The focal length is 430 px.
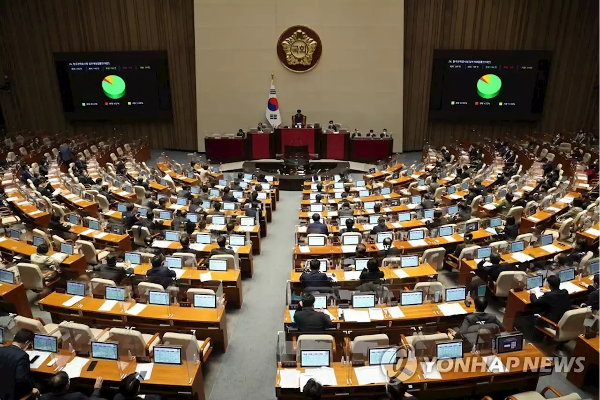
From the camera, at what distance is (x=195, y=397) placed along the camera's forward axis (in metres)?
5.32

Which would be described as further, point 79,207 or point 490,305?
point 79,207

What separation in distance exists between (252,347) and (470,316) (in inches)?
135

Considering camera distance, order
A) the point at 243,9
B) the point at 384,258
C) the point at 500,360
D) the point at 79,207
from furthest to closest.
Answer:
the point at 243,9 > the point at 79,207 > the point at 384,258 > the point at 500,360

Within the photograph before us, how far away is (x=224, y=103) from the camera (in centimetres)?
2116

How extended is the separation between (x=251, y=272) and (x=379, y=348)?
15.2ft

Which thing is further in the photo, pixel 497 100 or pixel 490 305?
pixel 497 100

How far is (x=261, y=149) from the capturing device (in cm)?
1980

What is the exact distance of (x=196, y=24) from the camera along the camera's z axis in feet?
65.9

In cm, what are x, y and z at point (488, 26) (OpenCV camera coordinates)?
(877, -808, 1998)

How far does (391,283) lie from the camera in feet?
24.4

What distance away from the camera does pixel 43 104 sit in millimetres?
21969

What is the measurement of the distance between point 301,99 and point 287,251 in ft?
39.2

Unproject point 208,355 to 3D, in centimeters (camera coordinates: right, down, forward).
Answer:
(-132, 225, 625)

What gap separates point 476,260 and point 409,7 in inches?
618

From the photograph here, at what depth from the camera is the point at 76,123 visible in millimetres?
22297

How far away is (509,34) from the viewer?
2000 centimetres

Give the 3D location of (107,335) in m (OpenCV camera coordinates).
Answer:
(-2.56, 1.79, 5.70)

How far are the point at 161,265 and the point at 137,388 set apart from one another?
3.29 metres

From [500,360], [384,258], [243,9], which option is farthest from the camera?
[243,9]

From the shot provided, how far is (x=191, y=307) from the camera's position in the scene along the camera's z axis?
6750 millimetres

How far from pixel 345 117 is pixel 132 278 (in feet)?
52.5

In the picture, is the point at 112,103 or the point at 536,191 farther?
the point at 112,103
